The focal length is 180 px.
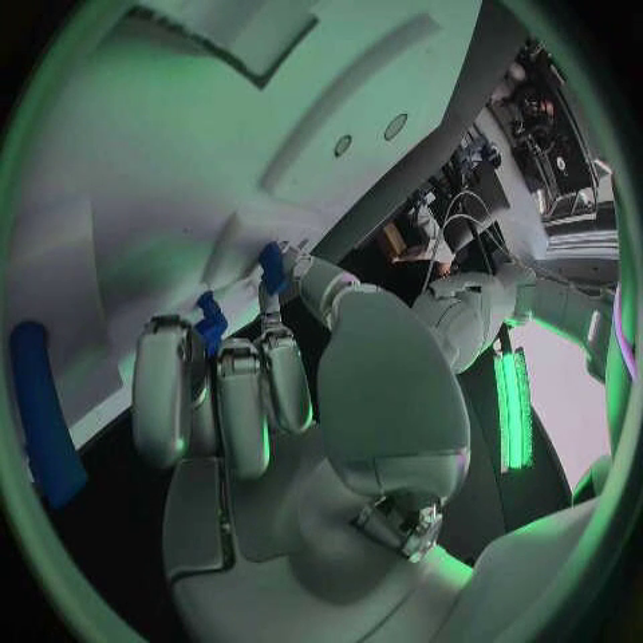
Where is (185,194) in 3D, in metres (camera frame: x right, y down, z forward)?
(-0.050, -0.039, 0.051)

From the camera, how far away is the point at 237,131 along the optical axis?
0.047m

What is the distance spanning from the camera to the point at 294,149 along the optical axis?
6.8 cm

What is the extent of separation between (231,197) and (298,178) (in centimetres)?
3.7

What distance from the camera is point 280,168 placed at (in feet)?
0.241

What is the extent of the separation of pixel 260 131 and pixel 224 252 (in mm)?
56

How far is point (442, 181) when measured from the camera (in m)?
0.505

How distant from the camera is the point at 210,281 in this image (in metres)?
0.107

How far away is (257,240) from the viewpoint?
107mm

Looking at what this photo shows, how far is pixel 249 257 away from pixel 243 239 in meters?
0.024

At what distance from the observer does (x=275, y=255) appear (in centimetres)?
11.6

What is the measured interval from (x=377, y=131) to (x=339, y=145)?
0.032 m

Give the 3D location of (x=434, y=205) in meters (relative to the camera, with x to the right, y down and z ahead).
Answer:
(0.868, -0.685, 1.057)

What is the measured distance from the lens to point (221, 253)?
91mm

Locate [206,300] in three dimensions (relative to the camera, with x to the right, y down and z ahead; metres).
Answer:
(-0.078, -0.012, 0.114)

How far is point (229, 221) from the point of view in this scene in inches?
3.12

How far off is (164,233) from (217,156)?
0.034 metres
